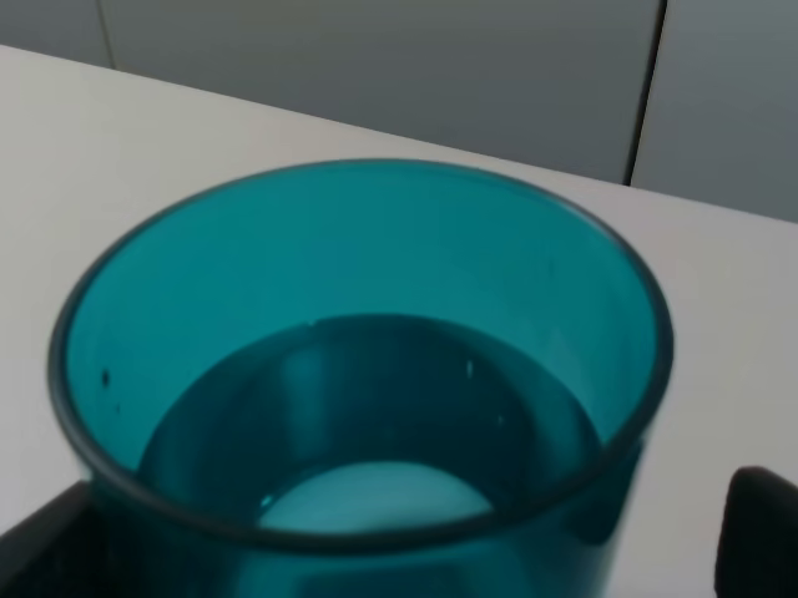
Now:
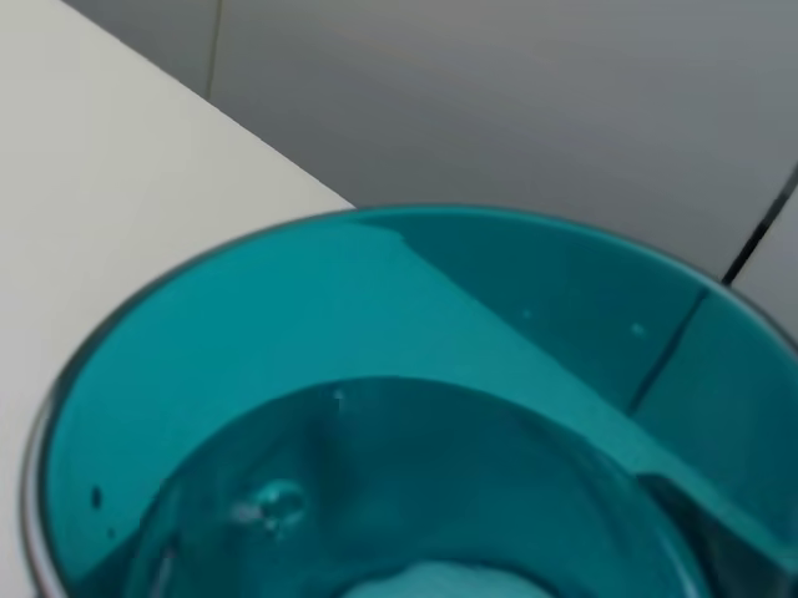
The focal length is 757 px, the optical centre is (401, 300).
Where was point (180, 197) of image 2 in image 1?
[88, 134]
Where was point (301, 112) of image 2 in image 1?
[204, 55]
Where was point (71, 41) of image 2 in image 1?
out of view
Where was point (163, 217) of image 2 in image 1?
[77, 153]
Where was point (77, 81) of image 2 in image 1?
out of view
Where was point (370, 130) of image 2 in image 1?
[273, 43]
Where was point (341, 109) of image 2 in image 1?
[238, 34]
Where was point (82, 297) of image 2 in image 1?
[16, 235]
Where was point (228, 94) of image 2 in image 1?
[132, 67]
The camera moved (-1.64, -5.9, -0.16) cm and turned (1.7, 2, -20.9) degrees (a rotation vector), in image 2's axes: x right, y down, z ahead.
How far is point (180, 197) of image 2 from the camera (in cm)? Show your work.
In image 1: (88, 134)
Lens distortion: small
Without the rotation = (88, 134) rotated by (-1.7, -2, 20.9) degrees = (137, 49)
Disparity in y = 49 - 197 = -148 px
Pixels from centre = 49 - 300 = -251 px
Depth = (focal length * move down - pixels from centre * move ahead) / disparity = (757 * (-5.9) - (-251) * (-0.16)) / (-148) = (-4466.3 - 40.16) / (-148) = -4506.46 / (-148) = 30.4 cm
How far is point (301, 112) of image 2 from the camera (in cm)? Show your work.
In image 1: (204, 55)
Lens distortion: small
Without the rotation = (204, 55) rotated by (-1.7, -2, 20.9) degrees = (275, 19)
Disparity in y = 19 - 112 = -93 px
Pixels from centre = 19 - 300 = -281 px
Depth = (focal length * move down - pixels from centre * move ahead) / disparity = (757 * (-5.9) - (-281) * (-0.16)) / (-93) = (-4466.3 - 44.96) / (-93) = -4511.26 / (-93) = 48.5 cm
